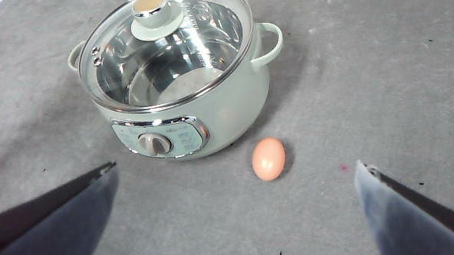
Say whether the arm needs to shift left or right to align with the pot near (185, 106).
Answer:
My answer: left.
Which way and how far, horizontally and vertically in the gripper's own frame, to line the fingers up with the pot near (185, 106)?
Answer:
Go 6.7 centimeters left and 7.1 centimeters down.
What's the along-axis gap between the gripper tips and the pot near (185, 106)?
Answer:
Around 24.8 centimeters to go.
